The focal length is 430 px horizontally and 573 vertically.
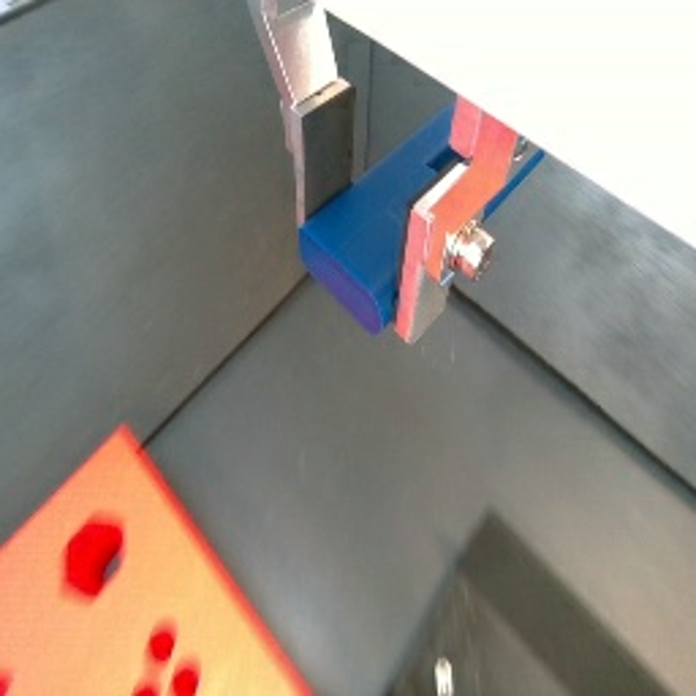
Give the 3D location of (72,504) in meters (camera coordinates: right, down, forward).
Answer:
(-0.159, 0.068, 0.250)

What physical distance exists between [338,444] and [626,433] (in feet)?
0.729

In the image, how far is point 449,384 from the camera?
0.343 m

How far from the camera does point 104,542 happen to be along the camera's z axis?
0.261 m

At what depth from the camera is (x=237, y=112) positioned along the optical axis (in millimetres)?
330

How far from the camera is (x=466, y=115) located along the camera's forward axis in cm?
10.6

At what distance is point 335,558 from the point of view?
287mm

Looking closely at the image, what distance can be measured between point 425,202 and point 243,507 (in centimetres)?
24.1

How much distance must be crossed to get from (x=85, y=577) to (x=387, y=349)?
241mm

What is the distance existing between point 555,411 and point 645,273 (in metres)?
0.098

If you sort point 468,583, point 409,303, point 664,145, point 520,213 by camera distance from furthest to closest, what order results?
point 520,213, point 468,583, point 409,303, point 664,145

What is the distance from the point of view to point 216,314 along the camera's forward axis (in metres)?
0.334

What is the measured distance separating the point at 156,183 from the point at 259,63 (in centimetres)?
11.1

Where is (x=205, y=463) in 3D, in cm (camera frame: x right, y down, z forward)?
(-9.9, 6.2, 31.3)

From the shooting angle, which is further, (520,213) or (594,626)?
(520,213)

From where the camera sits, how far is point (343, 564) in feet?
0.938

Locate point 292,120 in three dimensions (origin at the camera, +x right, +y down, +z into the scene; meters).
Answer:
(-0.015, -0.053, 0.130)

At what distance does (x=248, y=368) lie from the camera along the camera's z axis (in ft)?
1.137

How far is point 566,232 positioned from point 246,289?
25.5cm

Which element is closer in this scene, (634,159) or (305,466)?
(634,159)

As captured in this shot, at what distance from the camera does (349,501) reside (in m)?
0.303

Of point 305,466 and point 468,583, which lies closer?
point 468,583

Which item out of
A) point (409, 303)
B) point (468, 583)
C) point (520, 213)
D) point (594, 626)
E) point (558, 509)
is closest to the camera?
point (409, 303)
